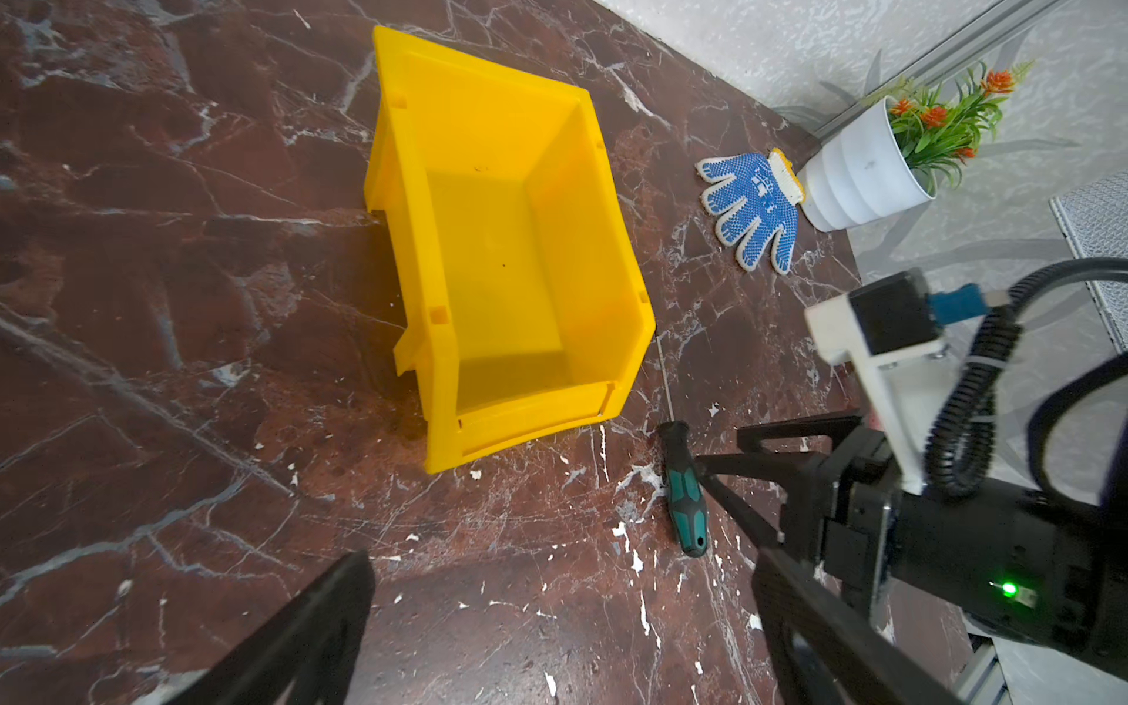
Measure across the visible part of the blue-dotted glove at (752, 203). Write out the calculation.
Real size ~ 12.5 cm
Edge pixels: (746, 154), (760, 256)
Size in pixels = sqrt((760 - 746)**2 + (256 - 154)**2) = 103 px
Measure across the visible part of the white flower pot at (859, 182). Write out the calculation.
Real size ~ 11.2 cm
Edge pixels: (837, 133), (875, 219)
Size in pixels = sqrt((875 - 837)**2 + (219 - 133)**2) = 94 px
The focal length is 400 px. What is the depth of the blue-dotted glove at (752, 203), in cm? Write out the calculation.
Distance = focal length * real size / size in pixels = 400 * 12.5 / 103 = 48.5 cm
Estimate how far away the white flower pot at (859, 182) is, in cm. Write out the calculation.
Distance = focal length * real size / size in pixels = 400 * 11.2 / 94 = 47.7 cm
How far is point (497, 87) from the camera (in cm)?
20.4
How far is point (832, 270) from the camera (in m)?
0.55
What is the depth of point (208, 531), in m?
0.16
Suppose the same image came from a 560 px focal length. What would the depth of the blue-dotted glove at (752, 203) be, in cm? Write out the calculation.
Distance = focal length * real size / size in pixels = 560 * 12.5 / 103 = 68.0 cm
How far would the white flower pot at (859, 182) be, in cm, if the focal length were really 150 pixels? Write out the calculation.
Distance = focal length * real size / size in pixels = 150 * 11.2 / 94 = 17.9 cm
